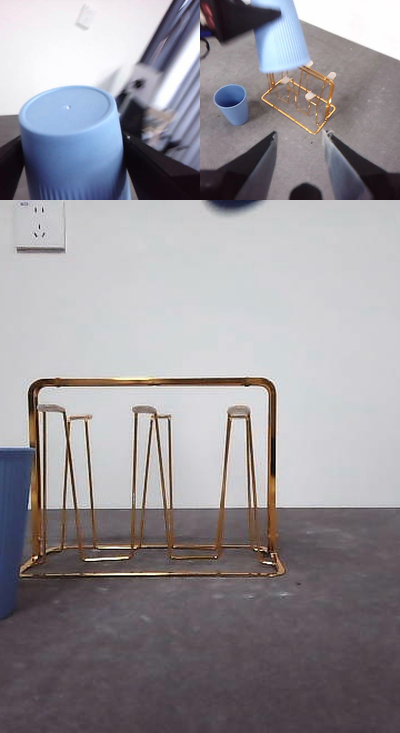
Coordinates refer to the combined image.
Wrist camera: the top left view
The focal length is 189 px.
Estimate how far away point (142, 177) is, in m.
0.100
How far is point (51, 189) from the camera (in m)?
0.094
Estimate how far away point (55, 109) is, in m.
0.104
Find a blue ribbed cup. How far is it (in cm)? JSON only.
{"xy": [68, 114], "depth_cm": 9.9}
